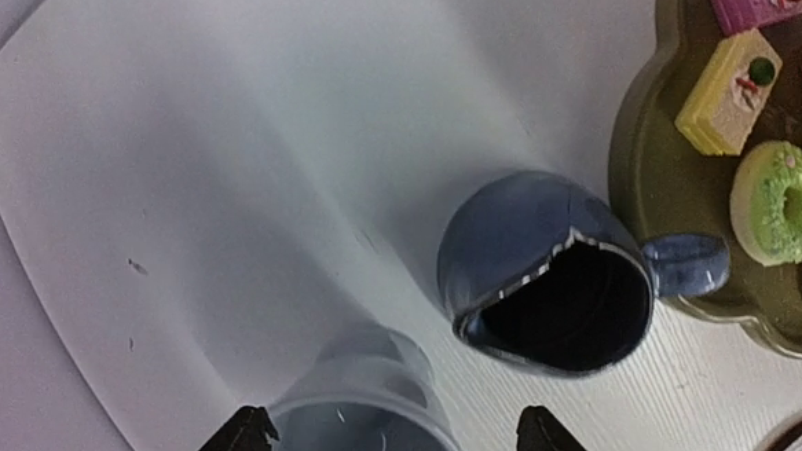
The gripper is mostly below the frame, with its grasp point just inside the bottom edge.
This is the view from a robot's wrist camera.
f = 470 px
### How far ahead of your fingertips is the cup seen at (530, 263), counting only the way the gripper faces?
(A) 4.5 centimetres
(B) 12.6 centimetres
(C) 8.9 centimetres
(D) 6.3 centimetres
(D) 6.3 centimetres

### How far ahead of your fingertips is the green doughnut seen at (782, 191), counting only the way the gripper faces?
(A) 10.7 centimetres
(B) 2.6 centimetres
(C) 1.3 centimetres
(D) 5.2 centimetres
(A) 10.7 centimetres

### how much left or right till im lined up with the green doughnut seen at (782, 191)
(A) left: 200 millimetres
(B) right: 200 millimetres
(B) right: 200 millimetres

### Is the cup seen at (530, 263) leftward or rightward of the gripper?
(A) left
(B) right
(B) right

